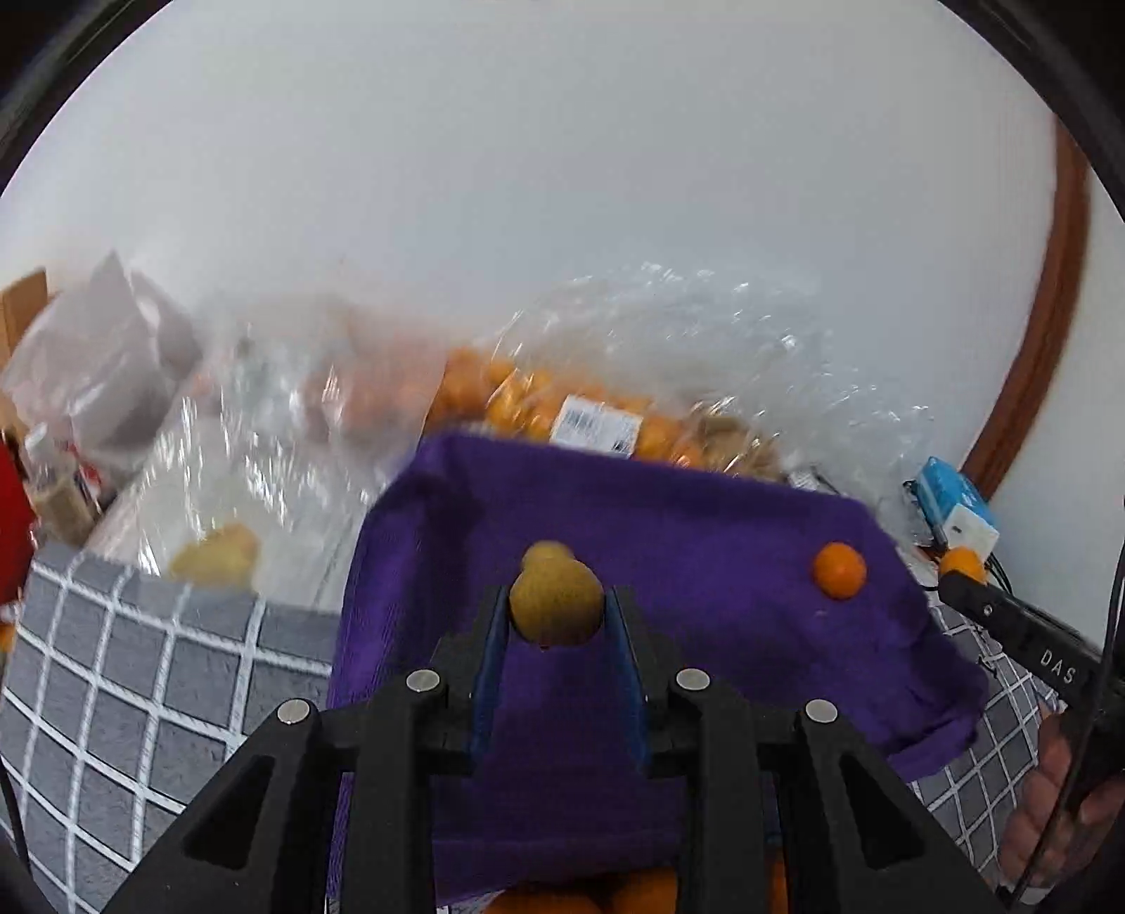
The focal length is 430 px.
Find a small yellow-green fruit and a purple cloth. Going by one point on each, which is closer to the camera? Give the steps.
Small yellow-green fruit: pixel (556, 601), depth ≈ 11.2 cm
Purple cloth: pixel (712, 553), depth ≈ 25.6 cm
Depths: 11.2 < 25.6
Answer: small yellow-green fruit
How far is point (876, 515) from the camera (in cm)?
34.0
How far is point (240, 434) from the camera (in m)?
0.193
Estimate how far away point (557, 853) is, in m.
0.090
